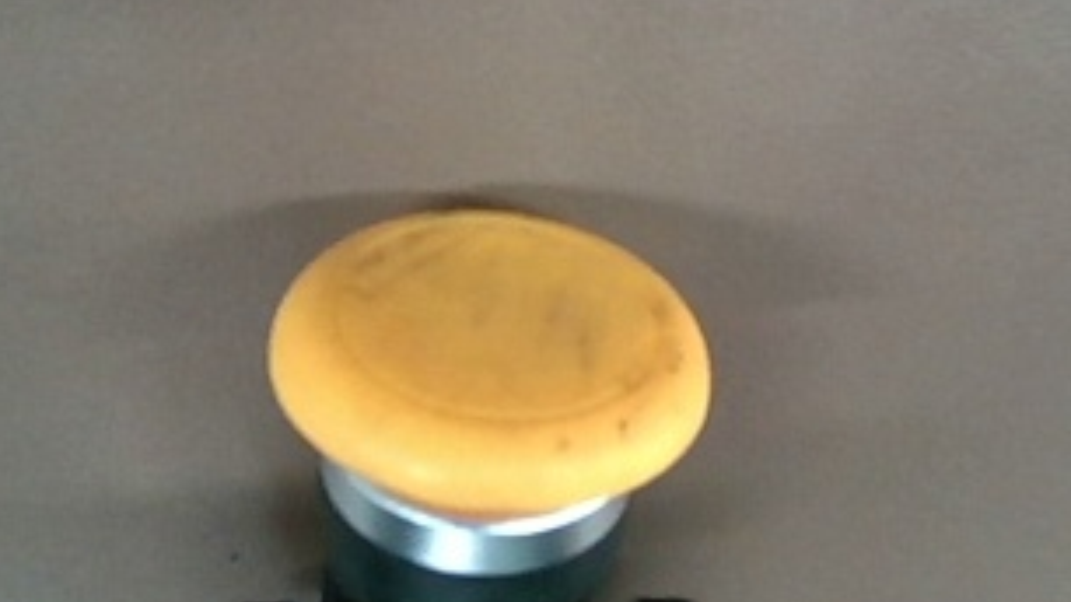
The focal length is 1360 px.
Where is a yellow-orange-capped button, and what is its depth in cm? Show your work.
Position in the image: (495, 362)
Edge pixels: (271, 364), (708, 364)
Size in the image = 708 - 271 = 437 px
Physical size: about 3.8 cm
Distance from the camera = focal length * physical size / size in the image = 1360 * 3.8 / 437 = 11.8 cm
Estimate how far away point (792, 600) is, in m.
0.17
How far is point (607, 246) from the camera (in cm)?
13.1
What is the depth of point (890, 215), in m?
0.14
